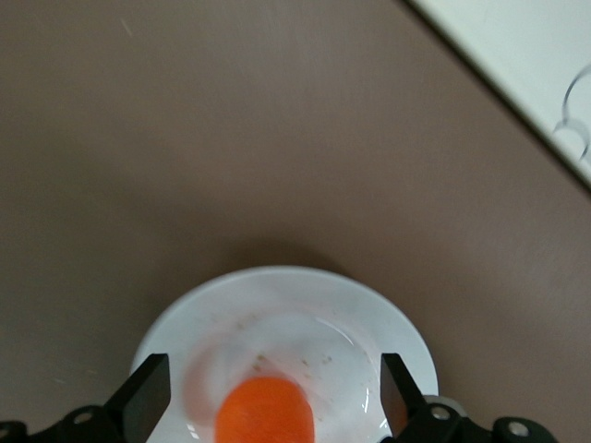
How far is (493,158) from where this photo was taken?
0.256 m

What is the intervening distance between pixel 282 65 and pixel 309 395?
258 mm

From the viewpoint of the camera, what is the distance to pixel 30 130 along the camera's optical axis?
0.246 metres

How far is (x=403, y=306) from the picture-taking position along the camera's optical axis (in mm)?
285

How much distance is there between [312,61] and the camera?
0.782 feet

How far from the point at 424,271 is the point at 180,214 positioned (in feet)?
0.624

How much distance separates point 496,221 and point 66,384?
14.64 inches

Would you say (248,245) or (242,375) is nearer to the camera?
(248,245)

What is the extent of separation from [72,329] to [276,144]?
0.221 m

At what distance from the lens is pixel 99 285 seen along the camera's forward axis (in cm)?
27.6

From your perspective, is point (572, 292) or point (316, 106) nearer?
point (316, 106)

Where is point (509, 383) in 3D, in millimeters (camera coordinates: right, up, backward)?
(181, -136, -305)

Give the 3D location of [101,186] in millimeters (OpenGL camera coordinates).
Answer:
(-143, 28, -257)

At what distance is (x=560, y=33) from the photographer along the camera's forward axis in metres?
0.236

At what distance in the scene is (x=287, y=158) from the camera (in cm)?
25.4

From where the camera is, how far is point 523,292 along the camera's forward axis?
0.283 meters

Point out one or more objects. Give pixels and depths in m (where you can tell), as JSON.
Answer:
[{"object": "plate", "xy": [286, 305], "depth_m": 0.272}, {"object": "orange", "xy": [264, 413]}]

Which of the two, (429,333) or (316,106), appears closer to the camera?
(316,106)
